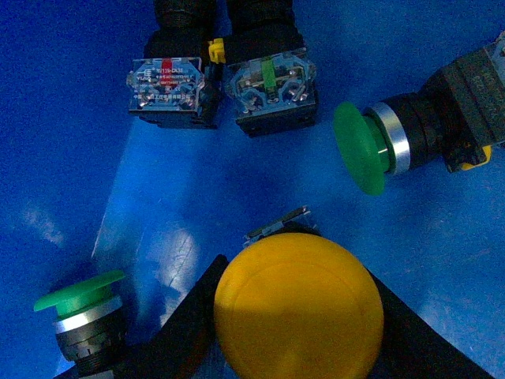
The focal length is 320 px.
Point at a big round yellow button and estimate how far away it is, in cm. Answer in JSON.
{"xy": [298, 313], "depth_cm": 7.2}
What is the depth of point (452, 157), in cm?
12.1
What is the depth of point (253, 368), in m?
0.07
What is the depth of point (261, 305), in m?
0.07
